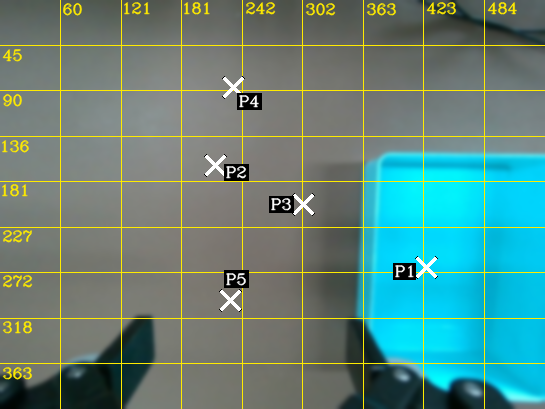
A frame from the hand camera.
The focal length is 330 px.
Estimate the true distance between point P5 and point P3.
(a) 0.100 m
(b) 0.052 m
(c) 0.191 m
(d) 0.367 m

(c) 0.191 m

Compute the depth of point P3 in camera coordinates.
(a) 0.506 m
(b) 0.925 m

(a) 0.506 m

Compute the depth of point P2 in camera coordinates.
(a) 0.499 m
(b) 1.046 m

(a) 0.499 m

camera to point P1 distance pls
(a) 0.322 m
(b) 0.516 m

(b) 0.516 m

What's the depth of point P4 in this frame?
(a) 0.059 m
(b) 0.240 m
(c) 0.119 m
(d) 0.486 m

(d) 0.486 m

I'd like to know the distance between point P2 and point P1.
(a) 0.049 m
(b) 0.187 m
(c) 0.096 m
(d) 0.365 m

(d) 0.365 m

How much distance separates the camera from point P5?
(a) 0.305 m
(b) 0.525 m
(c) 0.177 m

(b) 0.525 m

